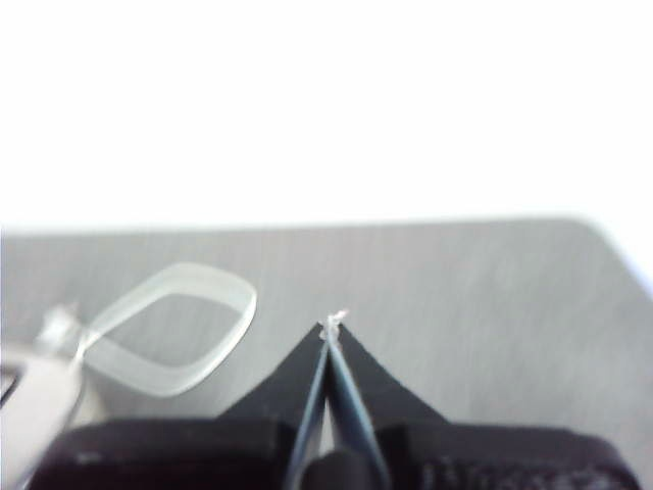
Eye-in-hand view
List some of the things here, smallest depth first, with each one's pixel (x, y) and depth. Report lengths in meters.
1. white plastic device: [45, 392]; 0.312 m
2. clear plastic loop strap: [99, 352]; 0.569 m

